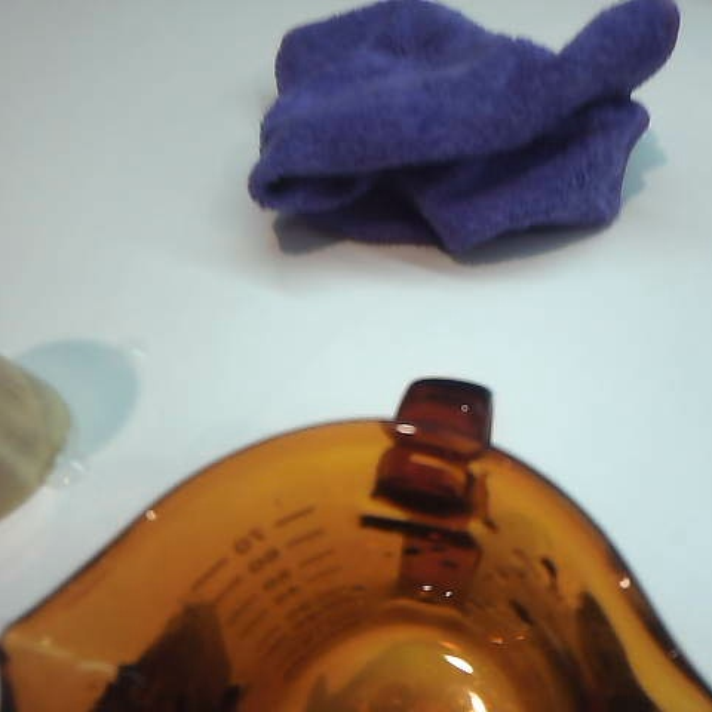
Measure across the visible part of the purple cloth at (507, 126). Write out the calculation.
Physical size ≈ 12.7 cm
Opposite edges: (261, 126), (645, 126)
Size in the image = 645 − 261 = 384 px
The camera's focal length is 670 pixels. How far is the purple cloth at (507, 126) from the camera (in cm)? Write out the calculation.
Distance = focal length × physical size ÷ size in the image = 670 × 12.7 ÷ 384 = 22.2 cm
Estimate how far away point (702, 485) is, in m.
0.173
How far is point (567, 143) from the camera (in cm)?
21.9
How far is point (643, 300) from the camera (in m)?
0.217
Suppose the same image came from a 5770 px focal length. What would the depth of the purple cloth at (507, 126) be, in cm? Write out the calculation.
Distance = focal length × physical size ÷ size in the image = 5770 × 12.7 ÷ 384 = 190.8 cm
